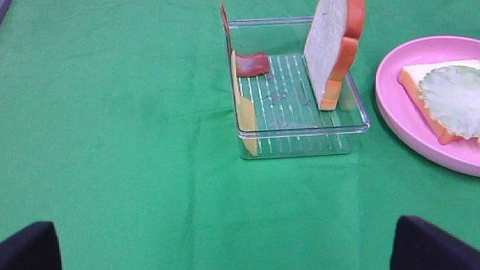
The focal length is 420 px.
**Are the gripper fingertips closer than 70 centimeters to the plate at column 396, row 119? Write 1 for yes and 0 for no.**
1

